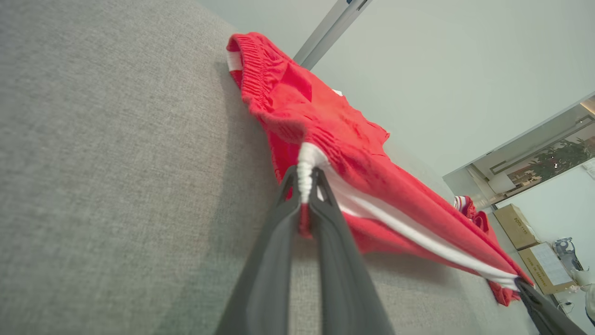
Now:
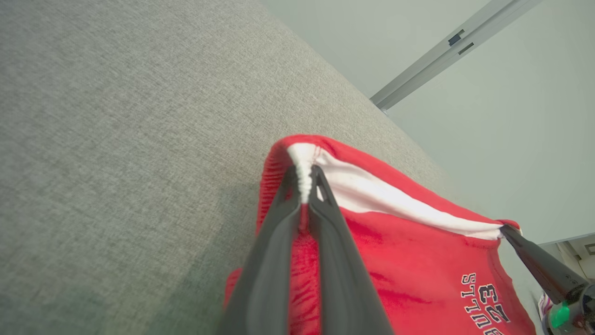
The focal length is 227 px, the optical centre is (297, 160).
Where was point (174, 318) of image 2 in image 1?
[62, 258]
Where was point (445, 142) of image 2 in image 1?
[361, 97]
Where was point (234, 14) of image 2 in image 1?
out of view
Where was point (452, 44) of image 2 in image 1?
[349, 2]
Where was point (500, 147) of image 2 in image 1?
[405, 93]
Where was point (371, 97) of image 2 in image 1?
hidden
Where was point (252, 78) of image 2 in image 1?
[128, 27]
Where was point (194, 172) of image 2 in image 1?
[63, 116]
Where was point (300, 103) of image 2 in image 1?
[194, 52]
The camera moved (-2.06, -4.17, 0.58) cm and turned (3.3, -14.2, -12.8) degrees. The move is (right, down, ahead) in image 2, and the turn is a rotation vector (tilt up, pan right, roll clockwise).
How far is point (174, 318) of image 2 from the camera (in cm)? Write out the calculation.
Same point in image 1: (62, 258)
Lens distortion: too large to triangulate
Depth by eye ≈ 9.1 cm
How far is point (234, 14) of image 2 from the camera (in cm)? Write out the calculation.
Same point in image 1: out of view, so can't triangulate
Depth by eye ≈ 21.3 cm
